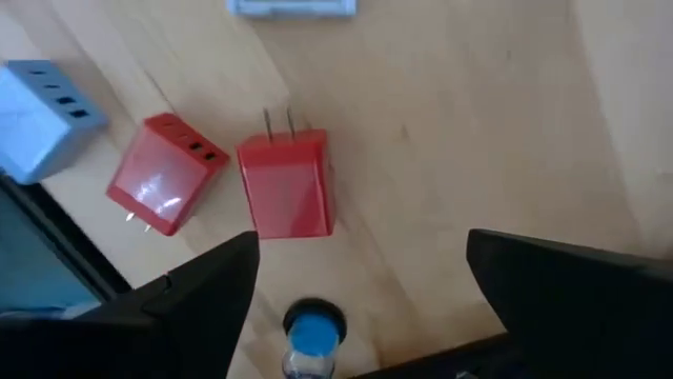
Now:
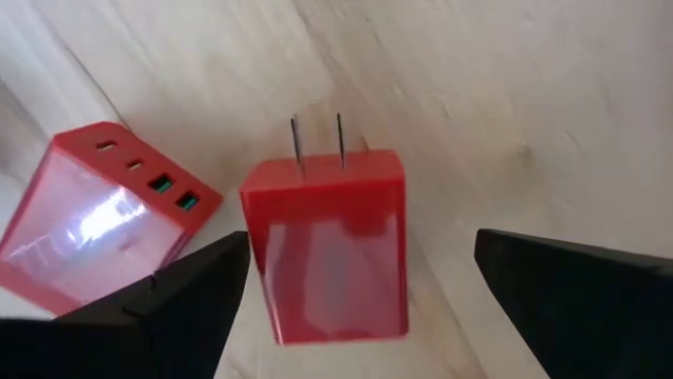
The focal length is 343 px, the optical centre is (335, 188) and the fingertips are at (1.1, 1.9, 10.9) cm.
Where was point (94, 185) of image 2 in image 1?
[163, 147]
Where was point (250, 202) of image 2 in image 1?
[242, 157]
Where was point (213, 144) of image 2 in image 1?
[223, 124]
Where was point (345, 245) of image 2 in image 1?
[292, 180]
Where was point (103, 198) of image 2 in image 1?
[168, 154]
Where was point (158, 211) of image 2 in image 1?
[195, 161]
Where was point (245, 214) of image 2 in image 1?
[239, 163]
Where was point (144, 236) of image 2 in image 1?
[188, 174]
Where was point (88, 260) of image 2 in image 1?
[160, 188]
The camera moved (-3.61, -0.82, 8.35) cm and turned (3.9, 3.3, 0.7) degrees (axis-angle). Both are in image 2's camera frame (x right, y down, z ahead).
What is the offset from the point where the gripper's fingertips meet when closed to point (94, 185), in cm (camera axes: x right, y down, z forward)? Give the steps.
Match in image 1: (163, 147)
Lens distortion: small
Corrected for the turn = (163, 147) rotated by (-3.9, -3.3, -0.7) degrees = (138, 172)
Disparity in x = 138 - 94 = 44 px
Pixels from centre = 138 - 335 = -197 px
Depth = (focal length * move right - pixels from centre * move ahead) / disparity = (343 * (-3.61) - (-197) * 8.35) / 44 = (-1238.23 - (-1644.95)) / 44 = 406.72 / 44 = 9.2 cm
Right of the camera = (x - centre x) * depth / focal length = (94 - 335) * 9.2 / 343 = -6.5 cm
Down from the camera = (y - centre y) * depth / focal length = (185 - 188) * 9.2 / 343 = -0.1 cm
Offset = (right, down, depth) - fingertips = (-6.5, -0.1, 9.2) - (1.1, 1.9, 10.9) = (-7.6, -2.0, -1.7) cm
Between the fingers? no
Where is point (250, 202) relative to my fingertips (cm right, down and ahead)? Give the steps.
Match in image 1: (242, 157)
Lens distortion: small
Corrected for the turn = (242, 157) rotated by (-3.9, -3.3, -0.7) degrees = (221, 181)
Disparity in x = 221 - 250 = -29 px
Pixels from centre = 221 - 335 = -114 px
Depth = (focal length * move right - pixels from centre * move ahead) / disparity = (343 * (-3.61) - (-114) * 8.35) / (-29) = (-1238.23 - (-951.9)) / (-29) = -286.33 / (-29) = 9.9 cm
Right of the camera = (x - centre x) * depth / focal length = (250 - 335) * 9.9 / 343 = -2.5 cm
Down from the camera = (y - centre y) * depth / focal length = (202 - 188) * 9.9 / 343 = 0.4 cm
Offset = (right, down, depth) - fingertips = (-2.5, 0.4, 9.9) - (1.1, 1.9, 10.9) = (-3.6, -1.5, -1.0) cm
Between the fingers? maybe
